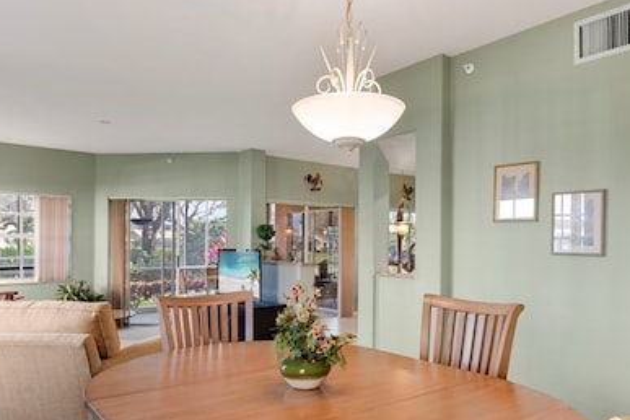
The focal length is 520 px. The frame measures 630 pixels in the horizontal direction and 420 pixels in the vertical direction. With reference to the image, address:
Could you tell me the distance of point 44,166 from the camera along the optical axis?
762 cm

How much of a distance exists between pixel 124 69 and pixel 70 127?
8.32 feet

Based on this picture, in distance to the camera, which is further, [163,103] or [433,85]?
[163,103]

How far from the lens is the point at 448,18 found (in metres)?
3.12

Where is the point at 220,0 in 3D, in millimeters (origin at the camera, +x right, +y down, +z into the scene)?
(-516, -1152, 2968)

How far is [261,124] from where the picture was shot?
19.9 feet

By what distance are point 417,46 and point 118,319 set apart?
611 cm

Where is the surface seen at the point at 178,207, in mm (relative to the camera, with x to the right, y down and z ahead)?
(-2249, -26, 8730)

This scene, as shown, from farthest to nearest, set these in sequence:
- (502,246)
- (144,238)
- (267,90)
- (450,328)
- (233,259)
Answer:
(144,238) → (233,259) → (267,90) → (502,246) → (450,328)

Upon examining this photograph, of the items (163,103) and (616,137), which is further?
(163,103)

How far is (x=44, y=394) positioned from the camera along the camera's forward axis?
2.85m

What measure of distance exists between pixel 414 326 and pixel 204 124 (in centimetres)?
357

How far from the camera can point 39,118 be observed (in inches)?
230

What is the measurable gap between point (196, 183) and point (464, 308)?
20.6 ft

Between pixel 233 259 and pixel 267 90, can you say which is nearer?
pixel 267 90

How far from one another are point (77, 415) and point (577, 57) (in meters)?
3.49

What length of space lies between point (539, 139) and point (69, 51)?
3249 millimetres

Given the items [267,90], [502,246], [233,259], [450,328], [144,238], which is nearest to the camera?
[450,328]

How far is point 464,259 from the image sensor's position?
3.59m

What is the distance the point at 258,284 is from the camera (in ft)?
23.4

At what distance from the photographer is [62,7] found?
10.1 ft

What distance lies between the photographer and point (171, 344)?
2.50m

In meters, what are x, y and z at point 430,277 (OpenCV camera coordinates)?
(0.84, 0.49, 3.70)
